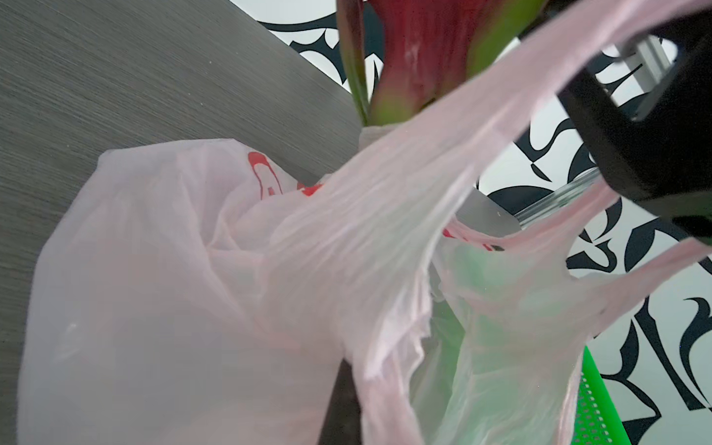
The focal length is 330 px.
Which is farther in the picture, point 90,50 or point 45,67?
point 90,50

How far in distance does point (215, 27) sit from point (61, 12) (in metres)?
0.178

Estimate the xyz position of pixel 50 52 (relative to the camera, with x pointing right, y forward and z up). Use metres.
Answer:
(-0.262, 0.270, 0.137)

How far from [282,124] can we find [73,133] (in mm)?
231

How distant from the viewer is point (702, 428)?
0.615m

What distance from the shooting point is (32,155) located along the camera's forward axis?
23.1cm

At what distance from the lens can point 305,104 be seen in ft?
1.646

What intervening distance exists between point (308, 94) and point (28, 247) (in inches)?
15.56

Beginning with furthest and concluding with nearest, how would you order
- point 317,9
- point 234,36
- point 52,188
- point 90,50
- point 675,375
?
1. point 675,375
2. point 317,9
3. point 234,36
4. point 90,50
5. point 52,188

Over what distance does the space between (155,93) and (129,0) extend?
129mm

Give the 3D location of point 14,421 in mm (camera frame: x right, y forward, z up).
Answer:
(-178, 180, -96)

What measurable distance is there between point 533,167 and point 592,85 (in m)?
0.891

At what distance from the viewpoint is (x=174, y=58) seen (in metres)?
0.362

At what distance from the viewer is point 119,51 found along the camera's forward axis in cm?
31.7

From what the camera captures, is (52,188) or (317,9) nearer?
(52,188)

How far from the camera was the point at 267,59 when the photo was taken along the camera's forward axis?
0.486m

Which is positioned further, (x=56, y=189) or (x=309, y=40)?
(x=309, y=40)

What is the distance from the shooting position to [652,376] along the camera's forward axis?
0.685m

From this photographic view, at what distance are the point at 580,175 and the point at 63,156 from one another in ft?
3.518

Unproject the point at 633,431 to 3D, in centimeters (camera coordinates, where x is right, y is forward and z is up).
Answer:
(54.7, 68.5, -38.3)

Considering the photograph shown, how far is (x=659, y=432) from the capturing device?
657mm

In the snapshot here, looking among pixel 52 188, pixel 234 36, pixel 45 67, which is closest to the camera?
pixel 52 188

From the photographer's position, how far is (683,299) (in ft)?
2.236
